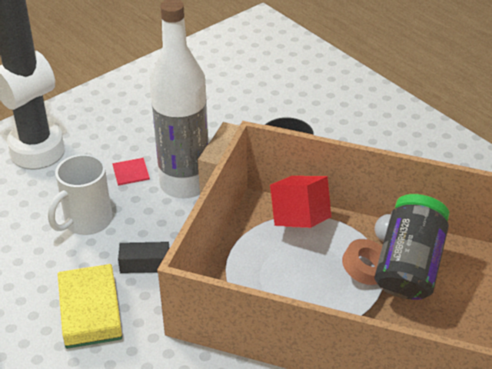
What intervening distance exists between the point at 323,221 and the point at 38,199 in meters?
0.42

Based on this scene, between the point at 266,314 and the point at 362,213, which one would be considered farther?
the point at 362,213

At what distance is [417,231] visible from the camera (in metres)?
1.19

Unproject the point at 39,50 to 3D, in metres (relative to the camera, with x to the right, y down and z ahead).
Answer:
(-0.724, -0.471, 3.382)

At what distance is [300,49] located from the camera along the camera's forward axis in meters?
1.68

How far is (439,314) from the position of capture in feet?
4.04

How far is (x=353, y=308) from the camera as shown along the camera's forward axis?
1.22m

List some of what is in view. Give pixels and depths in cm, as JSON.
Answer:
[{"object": "box", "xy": [141, 256], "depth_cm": 127.7}, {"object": "tile", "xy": [131, 171], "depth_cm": 144.1}]

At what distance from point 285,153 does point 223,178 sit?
0.364 feet

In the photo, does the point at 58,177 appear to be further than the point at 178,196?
No

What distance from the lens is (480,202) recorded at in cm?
128.4

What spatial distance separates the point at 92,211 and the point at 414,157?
1.450 ft

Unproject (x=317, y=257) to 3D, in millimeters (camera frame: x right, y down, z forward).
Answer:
(96, 98, 1302)

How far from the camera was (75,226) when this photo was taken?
52.78 inches

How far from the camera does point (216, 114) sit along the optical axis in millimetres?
1549

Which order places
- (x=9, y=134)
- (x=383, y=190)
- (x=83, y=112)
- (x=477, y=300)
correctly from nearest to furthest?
(x=477, y=300)
(x=383, y=190)
(x=9, y=134)
(x=83, y=112)

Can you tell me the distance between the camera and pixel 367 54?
131.43 inches

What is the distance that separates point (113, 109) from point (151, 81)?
0.28m
